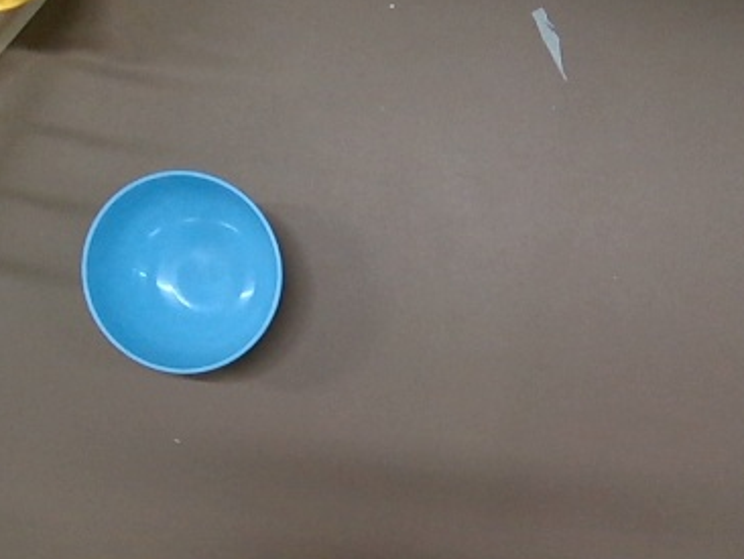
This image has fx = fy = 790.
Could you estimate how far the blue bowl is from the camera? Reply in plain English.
That's 0.553 metres.
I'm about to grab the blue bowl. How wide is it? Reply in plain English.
Best guess: 0.131 metres.
